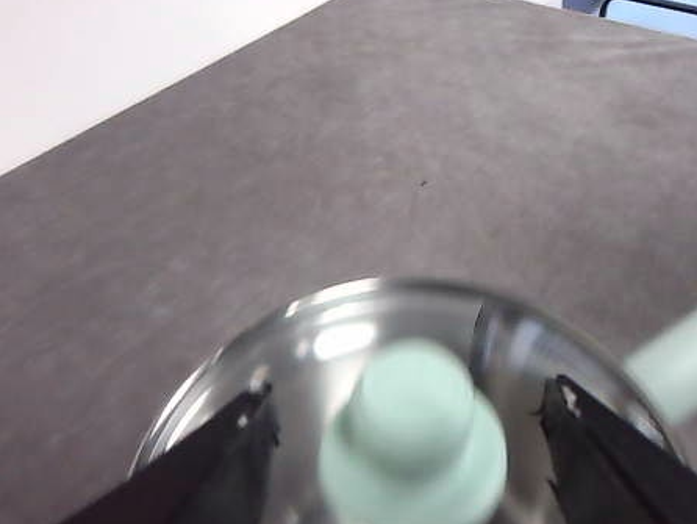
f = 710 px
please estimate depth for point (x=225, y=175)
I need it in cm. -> ~58.0 cm
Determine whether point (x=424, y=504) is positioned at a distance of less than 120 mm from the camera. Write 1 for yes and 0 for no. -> 0
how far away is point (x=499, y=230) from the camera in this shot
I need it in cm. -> ~51.1 cm
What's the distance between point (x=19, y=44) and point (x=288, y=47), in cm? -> ~26.8 cm
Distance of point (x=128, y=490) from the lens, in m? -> ~0.090 m
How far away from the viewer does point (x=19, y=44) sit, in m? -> ~0.574 m
